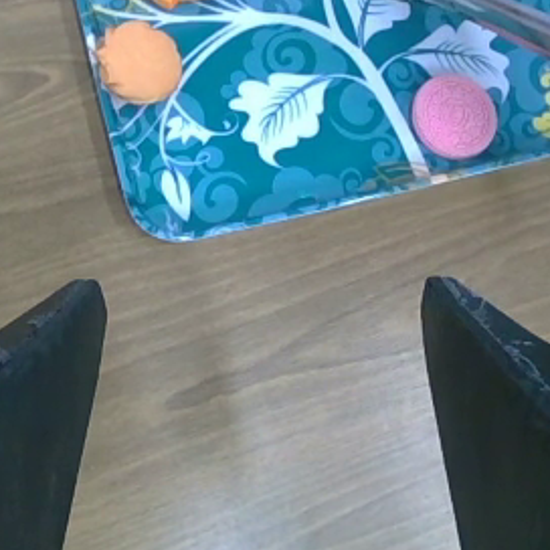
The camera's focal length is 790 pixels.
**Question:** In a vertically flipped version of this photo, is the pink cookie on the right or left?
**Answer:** Right.

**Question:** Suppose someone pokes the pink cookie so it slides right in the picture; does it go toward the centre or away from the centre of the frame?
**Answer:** Away from the centre.

